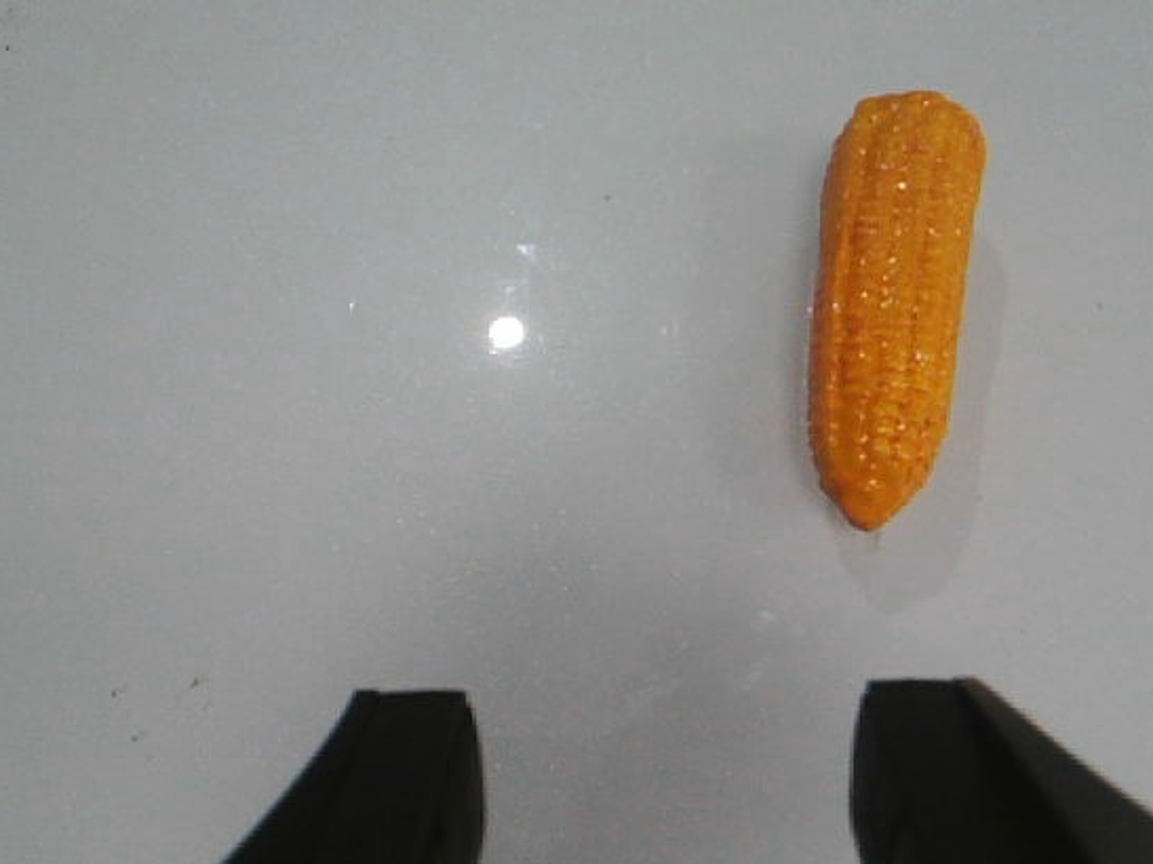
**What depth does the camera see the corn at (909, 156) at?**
Around 299 mm.

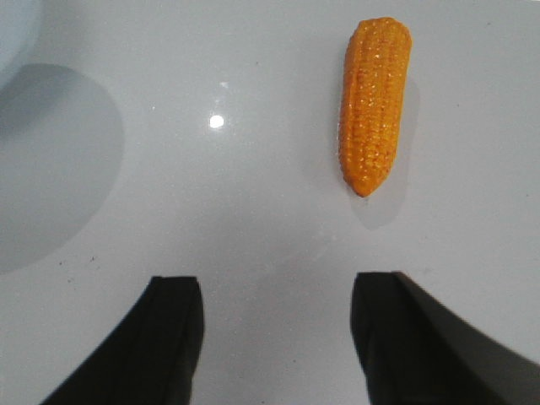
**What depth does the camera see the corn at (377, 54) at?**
Around 291 mm.

